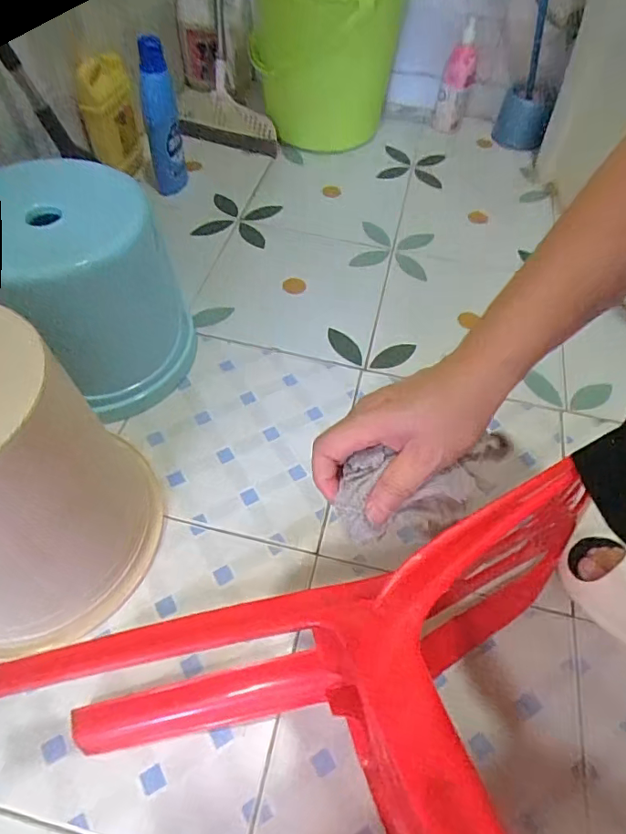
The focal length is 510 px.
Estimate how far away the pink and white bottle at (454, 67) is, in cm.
117.7
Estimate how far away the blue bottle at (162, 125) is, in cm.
95.2
